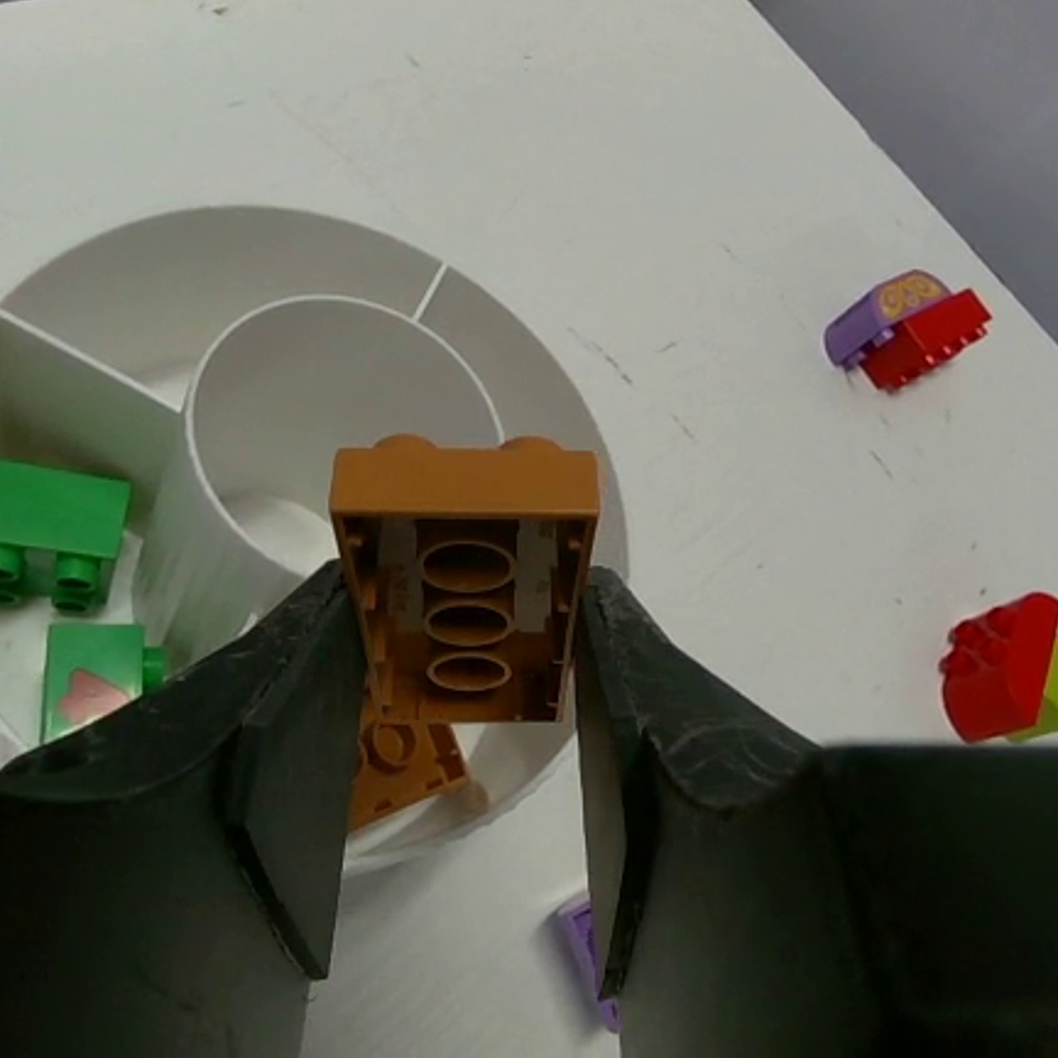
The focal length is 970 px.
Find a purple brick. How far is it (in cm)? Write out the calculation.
Location: (863, 324)
Edges: (829, 354), (931, 274)
Apparent span = sqrt((931 - 829)**2 + (354 - 274)**2) = 130 px
Real span ~ 6.2 cm
Depth = focal length * real span / apparent span = 970 * 6.2 / 130 = 46.3 cm
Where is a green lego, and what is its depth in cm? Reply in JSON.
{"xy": [42, 530], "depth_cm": 20.8}
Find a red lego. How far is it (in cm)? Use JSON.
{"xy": [995, 667], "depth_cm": 36.1}
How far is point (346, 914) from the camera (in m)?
0.253
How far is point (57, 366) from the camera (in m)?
0.193
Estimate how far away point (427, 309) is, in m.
0.244
